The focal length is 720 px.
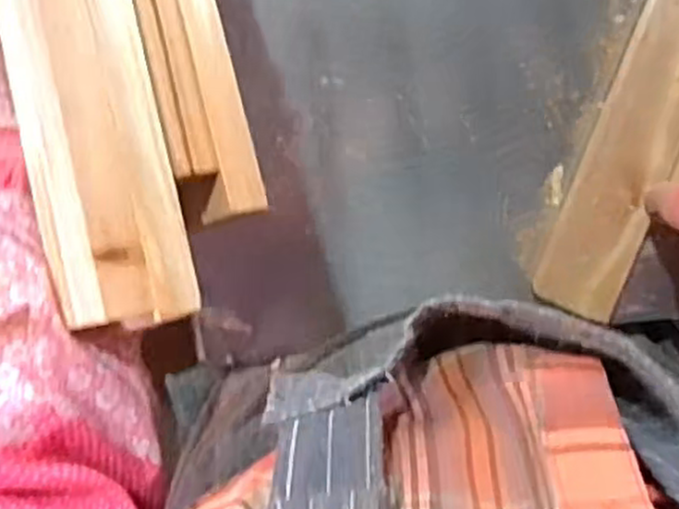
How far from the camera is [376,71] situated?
0.49 meters

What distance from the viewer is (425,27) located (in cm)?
47.5

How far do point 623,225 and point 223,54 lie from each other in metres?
0.30

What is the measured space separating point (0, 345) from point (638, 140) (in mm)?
388

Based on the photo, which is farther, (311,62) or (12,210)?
(311,62)

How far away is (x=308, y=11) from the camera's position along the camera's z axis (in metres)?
0.48

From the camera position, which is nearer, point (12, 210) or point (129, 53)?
point (129, 53)

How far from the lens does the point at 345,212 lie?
20.36 inches

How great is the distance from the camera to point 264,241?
1.916 ft

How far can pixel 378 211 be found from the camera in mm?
514

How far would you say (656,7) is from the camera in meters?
0.45

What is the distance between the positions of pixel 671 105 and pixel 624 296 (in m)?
0.15

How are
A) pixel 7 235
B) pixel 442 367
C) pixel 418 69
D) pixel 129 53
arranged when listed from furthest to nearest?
pixel 418 69 → pixel 7 235 → pixel 129 53 → pixel 442 367

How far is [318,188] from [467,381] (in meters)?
0.28

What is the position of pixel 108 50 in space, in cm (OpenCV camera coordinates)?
(-9.1, -8.5, 30.7)

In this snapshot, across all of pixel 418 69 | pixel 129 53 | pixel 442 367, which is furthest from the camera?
pixel 418 69

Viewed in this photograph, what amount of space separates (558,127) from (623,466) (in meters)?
0.33

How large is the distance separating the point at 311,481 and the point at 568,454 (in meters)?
0.08

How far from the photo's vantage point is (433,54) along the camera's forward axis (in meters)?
0.48

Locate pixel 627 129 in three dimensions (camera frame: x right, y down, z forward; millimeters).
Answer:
(202, -87, 475)

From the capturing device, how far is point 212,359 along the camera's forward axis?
21.80 inches

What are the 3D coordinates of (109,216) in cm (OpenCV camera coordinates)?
(-8.5, -1.7, 30.0)
